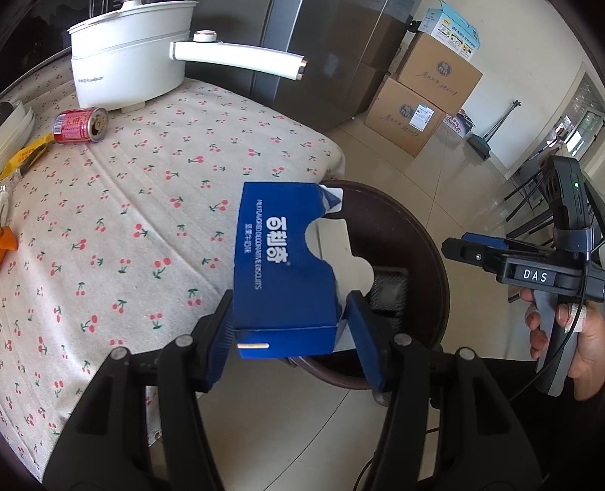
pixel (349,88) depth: 27.3 inches
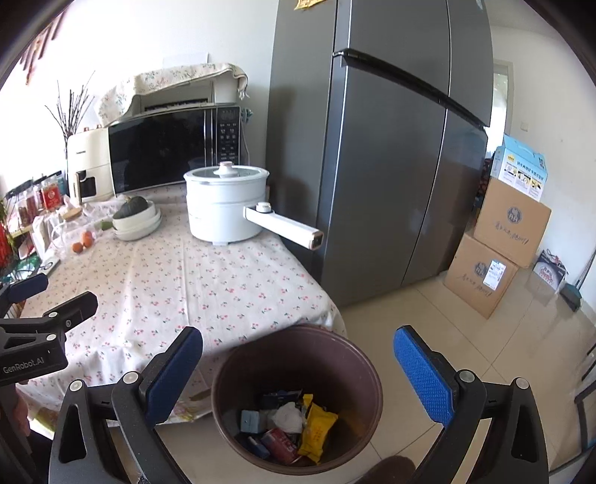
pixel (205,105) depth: 23.4 inches
